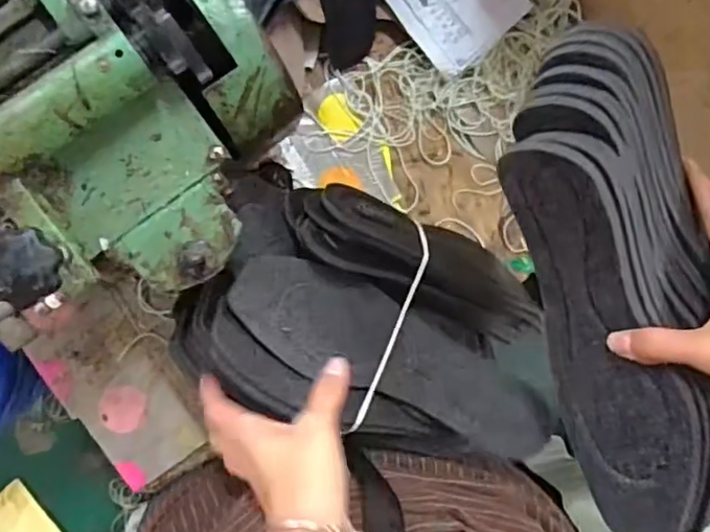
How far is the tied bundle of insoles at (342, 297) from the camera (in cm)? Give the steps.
Edge pixels: (172, 334), (557, 421)
Physical span ≈ 29.9 cm
Span in pixels = √((557 - 172)² + (421 - 334)²) = 395 px
Focal length ≈ 640 px
Depth = focal length × physical span / span in pixels = 640 × 29.9 / 395 = 48.4 cm
